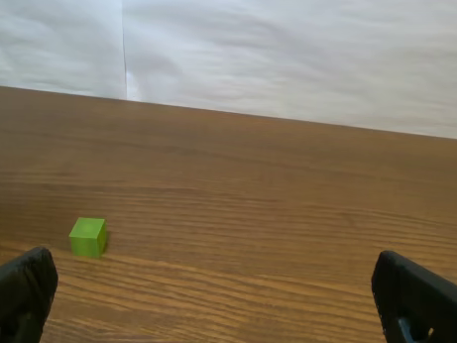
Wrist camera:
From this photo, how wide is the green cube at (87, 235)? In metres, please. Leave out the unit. 0.032
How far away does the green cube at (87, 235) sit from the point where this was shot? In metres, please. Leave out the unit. 0.307
